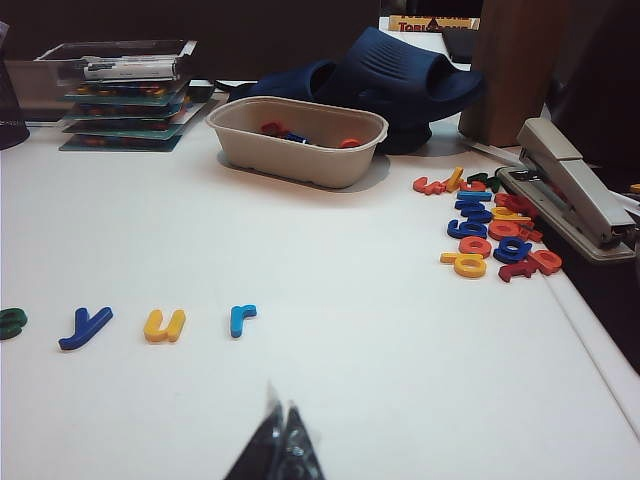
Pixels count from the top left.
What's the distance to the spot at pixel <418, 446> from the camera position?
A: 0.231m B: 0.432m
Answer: A: 0.231m
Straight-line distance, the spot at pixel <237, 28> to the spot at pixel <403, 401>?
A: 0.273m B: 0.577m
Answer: B: 0.577m
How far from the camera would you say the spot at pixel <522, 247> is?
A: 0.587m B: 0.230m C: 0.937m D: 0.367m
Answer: D: 0.367m
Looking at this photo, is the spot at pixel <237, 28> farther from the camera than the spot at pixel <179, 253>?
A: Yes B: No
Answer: A: Yes
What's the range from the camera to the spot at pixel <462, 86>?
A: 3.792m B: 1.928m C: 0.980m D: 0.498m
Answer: D: 0.498m
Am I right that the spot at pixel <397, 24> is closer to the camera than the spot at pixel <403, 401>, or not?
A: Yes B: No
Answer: B: No
